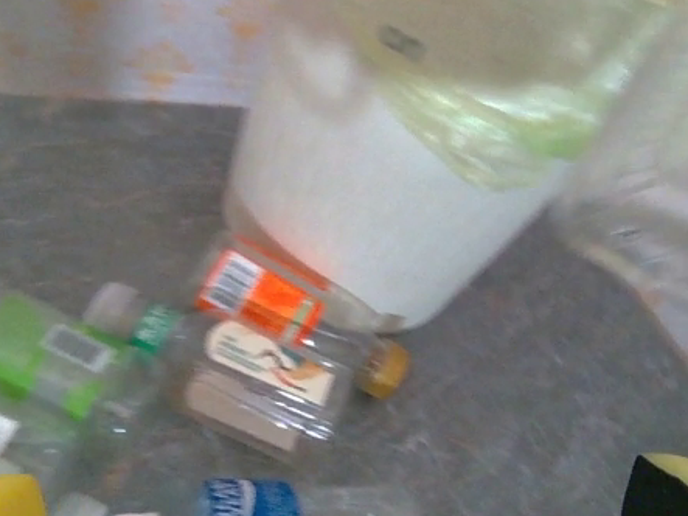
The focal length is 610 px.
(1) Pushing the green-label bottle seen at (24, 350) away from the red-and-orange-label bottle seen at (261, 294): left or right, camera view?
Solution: Left.
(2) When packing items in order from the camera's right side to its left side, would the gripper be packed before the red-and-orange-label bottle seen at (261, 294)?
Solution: Yes.
